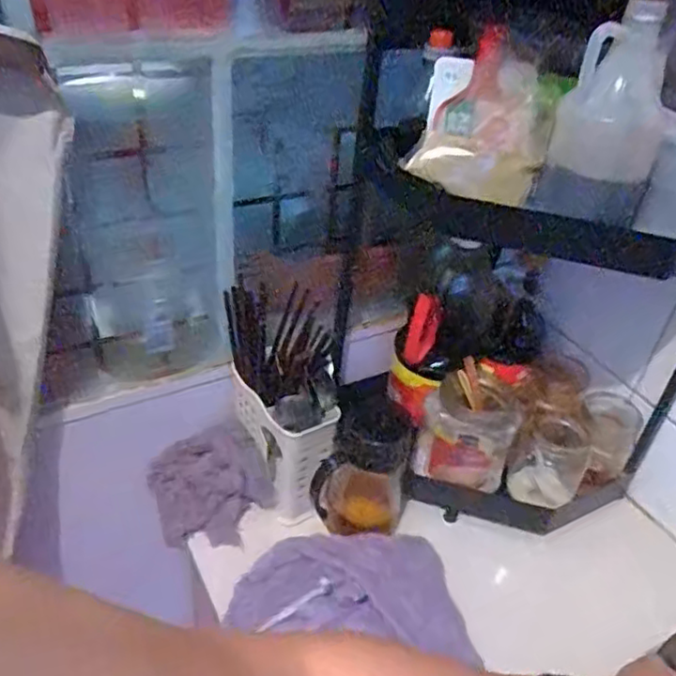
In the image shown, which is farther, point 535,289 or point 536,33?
point 535,289

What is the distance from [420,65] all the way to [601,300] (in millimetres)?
370

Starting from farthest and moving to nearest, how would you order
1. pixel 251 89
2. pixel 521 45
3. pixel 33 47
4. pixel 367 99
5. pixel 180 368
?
pixel 180 368 → pixel 367 99 → pixel 251 89 → pixel 521 45 → pixel 33 47

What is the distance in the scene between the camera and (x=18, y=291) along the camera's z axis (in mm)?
597

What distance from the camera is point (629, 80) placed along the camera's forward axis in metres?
0.512

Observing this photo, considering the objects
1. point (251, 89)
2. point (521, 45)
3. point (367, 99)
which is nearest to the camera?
point (521, 45)

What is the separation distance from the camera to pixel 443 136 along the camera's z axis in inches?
22.80

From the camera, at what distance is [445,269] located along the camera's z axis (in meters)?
0.791

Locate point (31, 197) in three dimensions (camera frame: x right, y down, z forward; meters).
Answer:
(-0.291, -0.133, 0.616)

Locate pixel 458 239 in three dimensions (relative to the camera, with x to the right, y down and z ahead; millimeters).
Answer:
(142, -116, 765)

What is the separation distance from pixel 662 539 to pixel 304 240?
0.563m

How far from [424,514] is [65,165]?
1.957ft

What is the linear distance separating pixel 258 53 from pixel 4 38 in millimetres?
217

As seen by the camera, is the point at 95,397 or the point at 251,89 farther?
the point at 95,397

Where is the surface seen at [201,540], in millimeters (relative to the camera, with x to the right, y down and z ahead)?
(-159, 236, 755)

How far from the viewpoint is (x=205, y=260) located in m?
0.725

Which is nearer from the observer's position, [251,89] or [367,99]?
[251,89]

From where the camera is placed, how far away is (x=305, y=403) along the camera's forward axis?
74.3cm

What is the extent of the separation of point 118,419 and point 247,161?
33.9 centimetres

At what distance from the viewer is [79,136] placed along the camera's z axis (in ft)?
1.845

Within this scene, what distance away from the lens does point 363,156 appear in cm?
71.6

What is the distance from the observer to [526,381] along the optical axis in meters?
0.882

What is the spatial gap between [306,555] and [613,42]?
22.16 inches
